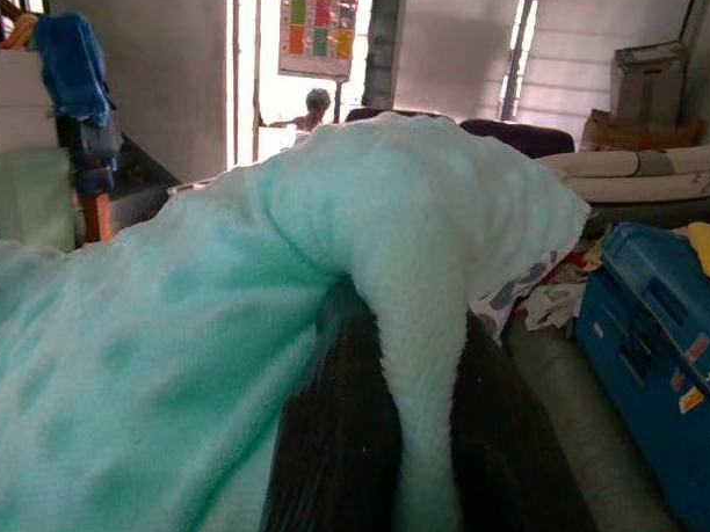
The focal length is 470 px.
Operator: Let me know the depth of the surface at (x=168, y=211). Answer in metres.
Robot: It's about 0.127 m away.
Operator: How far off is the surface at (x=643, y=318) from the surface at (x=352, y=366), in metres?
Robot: 0.967 m or so.
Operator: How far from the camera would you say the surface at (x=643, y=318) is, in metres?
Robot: It's about 0.867 m away.
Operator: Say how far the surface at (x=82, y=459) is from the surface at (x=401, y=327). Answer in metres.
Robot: The distance is about 0.063 m.
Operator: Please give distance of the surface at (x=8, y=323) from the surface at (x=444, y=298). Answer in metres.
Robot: It's about 0.124 m.
